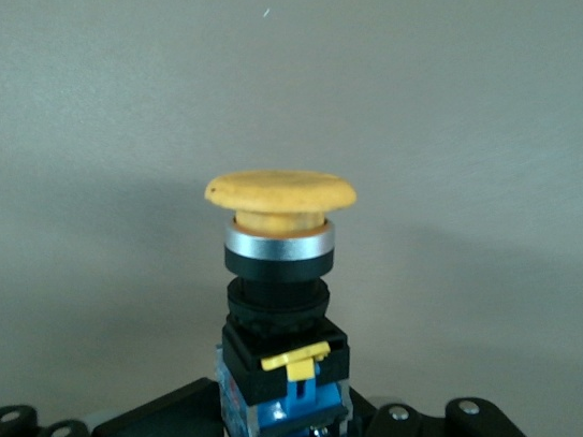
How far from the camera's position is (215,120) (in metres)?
0.238

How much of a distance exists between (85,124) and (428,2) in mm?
208

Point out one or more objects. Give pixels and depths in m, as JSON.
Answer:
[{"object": "button", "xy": [280, 280], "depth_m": 0.104}]

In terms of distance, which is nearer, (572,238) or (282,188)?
(282,188)

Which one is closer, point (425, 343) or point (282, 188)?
point (282, 188)

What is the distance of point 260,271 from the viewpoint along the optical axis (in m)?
0.104

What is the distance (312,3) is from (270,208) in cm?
17.4

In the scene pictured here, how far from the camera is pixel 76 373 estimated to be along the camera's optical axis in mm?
260

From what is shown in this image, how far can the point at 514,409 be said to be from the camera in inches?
9.31

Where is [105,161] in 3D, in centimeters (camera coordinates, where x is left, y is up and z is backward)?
(11.1, 3.4, -24.7)

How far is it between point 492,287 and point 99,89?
0.254 m

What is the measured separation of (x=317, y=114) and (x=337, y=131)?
15mm

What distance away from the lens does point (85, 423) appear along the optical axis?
0.106m

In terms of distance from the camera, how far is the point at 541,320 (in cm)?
23.1

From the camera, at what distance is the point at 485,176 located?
0.751 ft

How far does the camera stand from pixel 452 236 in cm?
23.3

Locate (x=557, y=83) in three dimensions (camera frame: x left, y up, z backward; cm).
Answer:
(-14.3, 7.3, -22.1)

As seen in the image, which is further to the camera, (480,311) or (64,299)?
(64,299)
